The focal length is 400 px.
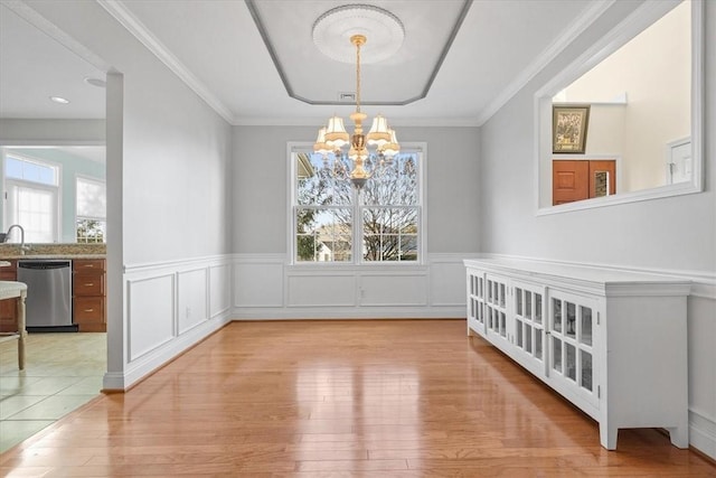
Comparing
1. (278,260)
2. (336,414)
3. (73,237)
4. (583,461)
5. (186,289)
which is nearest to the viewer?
(583,461)

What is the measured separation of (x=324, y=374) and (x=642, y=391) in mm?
2087

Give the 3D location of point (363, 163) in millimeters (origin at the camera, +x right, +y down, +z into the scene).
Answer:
(42, -623, 3316)

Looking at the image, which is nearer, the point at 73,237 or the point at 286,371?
the point at 286,371

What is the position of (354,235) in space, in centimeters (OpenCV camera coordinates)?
(-5, -5, 550)

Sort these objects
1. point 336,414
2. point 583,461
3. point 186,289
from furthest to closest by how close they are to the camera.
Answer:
point 186,289, point 336,414, point 583,461

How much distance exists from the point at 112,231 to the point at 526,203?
3.63m

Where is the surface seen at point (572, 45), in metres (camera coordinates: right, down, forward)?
(1.68, -1.52, 3.13)

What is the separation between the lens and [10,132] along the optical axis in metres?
5.11

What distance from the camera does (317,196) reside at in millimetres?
5520

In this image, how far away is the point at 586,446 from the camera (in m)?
2.06

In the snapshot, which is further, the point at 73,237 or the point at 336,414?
the point at 73,237

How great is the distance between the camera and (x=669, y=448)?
6.71 ft

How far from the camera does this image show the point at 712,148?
6.40 ft

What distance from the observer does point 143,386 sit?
298 cm

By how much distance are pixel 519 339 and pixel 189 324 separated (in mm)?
3114

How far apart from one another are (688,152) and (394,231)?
3.40 metres

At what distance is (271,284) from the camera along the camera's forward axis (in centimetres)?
540

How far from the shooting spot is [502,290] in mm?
3432

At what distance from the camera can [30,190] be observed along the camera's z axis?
6.28 metres

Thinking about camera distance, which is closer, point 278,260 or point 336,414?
point 336,414

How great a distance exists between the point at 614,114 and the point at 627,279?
3.64 m

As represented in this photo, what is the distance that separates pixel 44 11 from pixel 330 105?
3.01 m
